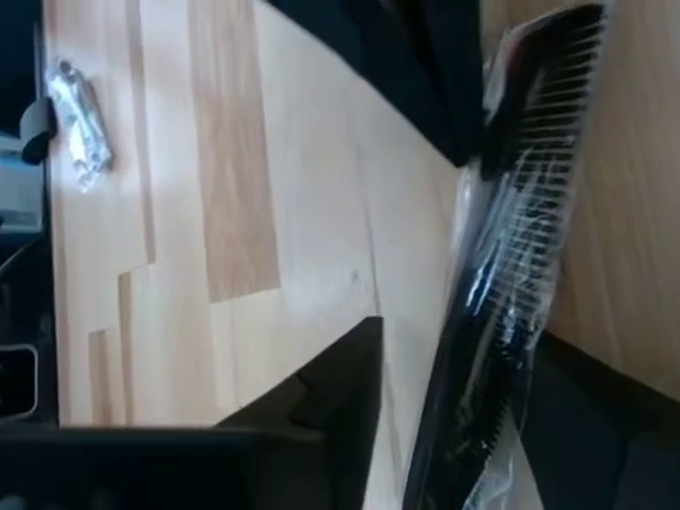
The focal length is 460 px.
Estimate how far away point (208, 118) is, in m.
0.17
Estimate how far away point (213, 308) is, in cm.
17.2
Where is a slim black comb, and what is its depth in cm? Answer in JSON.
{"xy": [506, 285], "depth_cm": 9.1}
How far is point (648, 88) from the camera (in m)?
0.08
